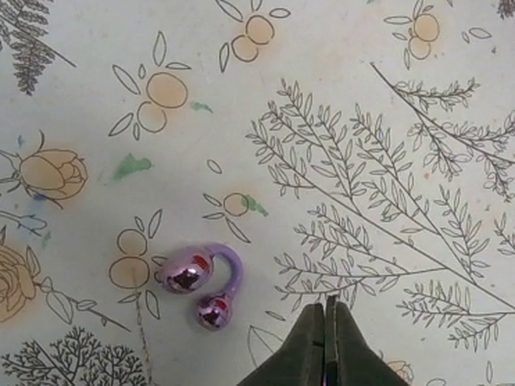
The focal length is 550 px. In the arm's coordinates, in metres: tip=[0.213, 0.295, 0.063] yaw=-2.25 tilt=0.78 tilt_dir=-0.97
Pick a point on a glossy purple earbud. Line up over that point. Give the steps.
Glossy purple earbud: at (186, 270)
Spot straight below the gripper: (290, 280)
Error right in the picture ≈ -0.036 m
Error up in the picture ≈ 0.008 m
Picture right, in the arm's axes = (cos(yaw), sin(yaw)) = (cos(-2.25), sin(-2.25)) = (-0.628, -0.778)
Picture up, in the arm's axes = (-sin(yaw), cos(yaw)) = (0.778, -0.628)
Move = error right × picture right + error up × picture up = -0.036 × (-0.628, -0.778) + 0.008 × (0.778, -0.628) = (0.029, 0.023) m
New position = tip + move = (0.213, 0.295) + (0.029, 0.023) = (0.242, 0.318) m
Length of the move = √(0.029² + 0.023²) = 0.037 m
Already lined up (within 0.02 m)? 0.037 ≥ 0.02, so no
